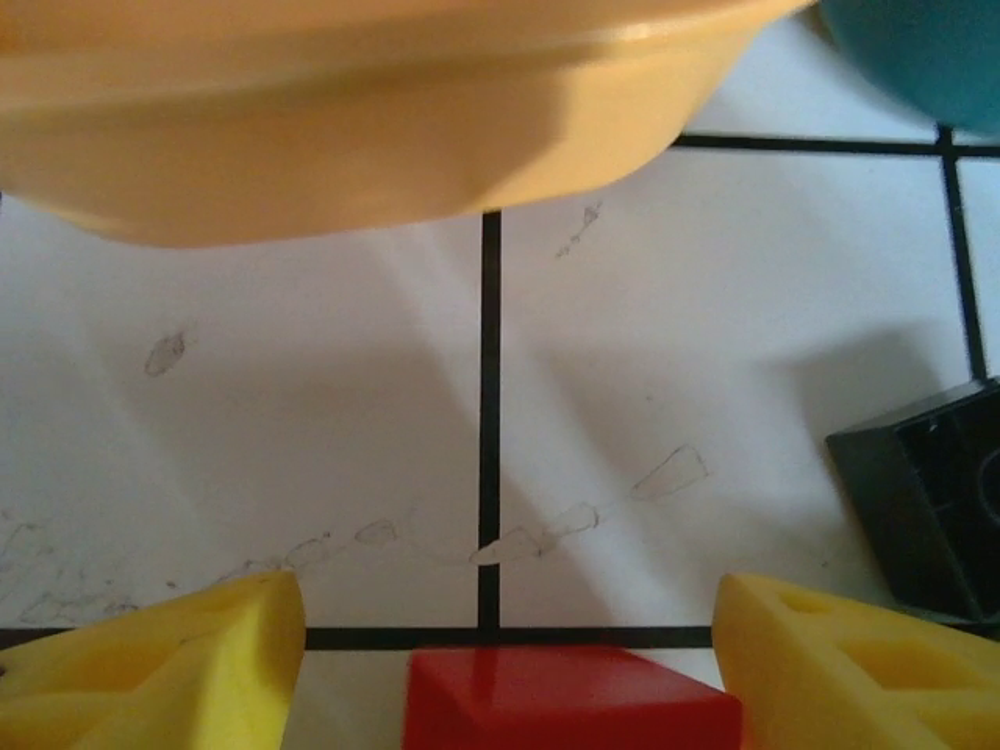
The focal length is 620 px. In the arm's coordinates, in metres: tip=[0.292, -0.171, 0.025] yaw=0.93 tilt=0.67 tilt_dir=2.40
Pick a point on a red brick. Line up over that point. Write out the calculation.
Red brick: pixel (571, 699)
Going straight down, the gripper lands at: (497, 588)
Offset right in the image ≈ 0.007 m
Offset up in the image ≈ -0.009 m
Image right, in the arm's axes = (cos(yaw), sin(yaw)) = (cos(0.93), sin(0.93)) = (0.598, 0.802)
Image up, in the arm's axes = (-sin(yaw), cos(yaw)) = (-0.802, 0.598)
Move = offset right × image right + offset up × image up = 0.007 × (0.598, 0.802) + (-0.009) × (-0.802, 0.598) = (0.011, 0.000) m
Goal = tip + move = (0.292, -0.171) + (0.011, 0.000) = (0.303, -0.171) m
Length of the move = √(0.011² + 0.000²) = 0.011 m
Lined up before the move (within 0.02 m)? 0.011 < 0.02, so yes
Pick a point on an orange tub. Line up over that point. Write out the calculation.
Orange tub: pixel (361, 111)
Going straight down, the gripper lands at: (497, 588)
Offset right in the image ≈ -0.020 m
Offset up in the image ≈ 0.059 m
Image right, in the arm's axes = (cos(yaw), sin(yaw)) = (cos(0.93), sin(0.93)) = (0.598, 0.802)
Image up, in the arm's axes = (-sin(yaw), cos(yaw)) = (-0.802, 0.598)
Move = offset right × image right + offset up × image up = -0.020 × (0.598, 0.802) + 0.059 × (-0.802, 0.598) = (-0.059, 0.019) m
Goal = tip + move = (0.292, -0.171) + (-0.059, 0.019) = (0.233, -0.152) m
Length of the move = √((-0.059)² + 0.019²) = 0.062 m
Lined up before the move (within 0.02 m)? 0.062 ≥ 0.02, so no
